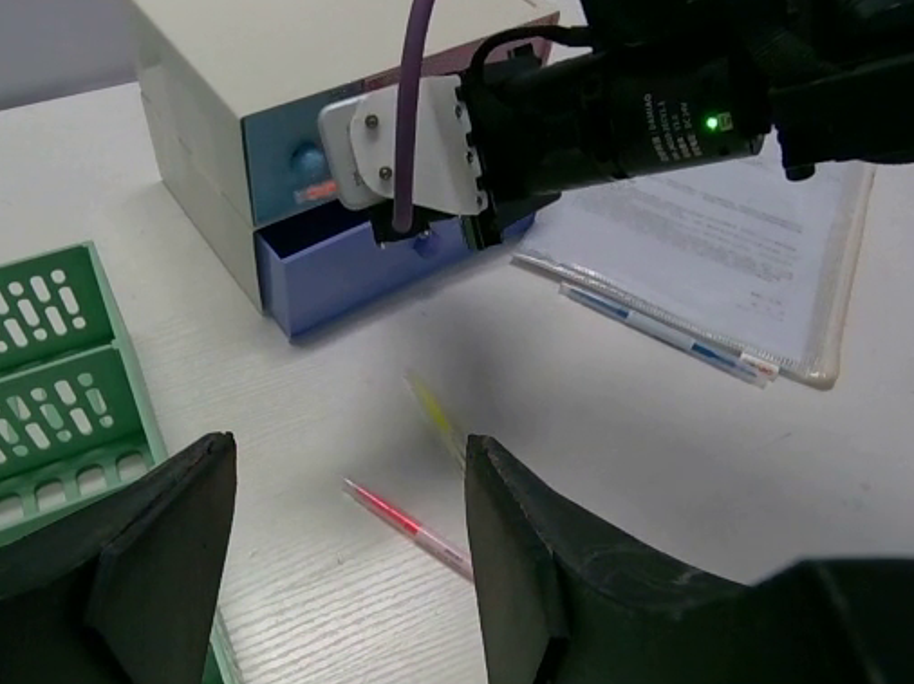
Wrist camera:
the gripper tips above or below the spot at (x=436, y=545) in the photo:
above
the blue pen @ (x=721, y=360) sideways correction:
right by 24.5 cm
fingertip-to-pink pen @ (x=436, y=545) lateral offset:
right by 4.0 cm
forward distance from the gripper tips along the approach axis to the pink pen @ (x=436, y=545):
9.5 cm
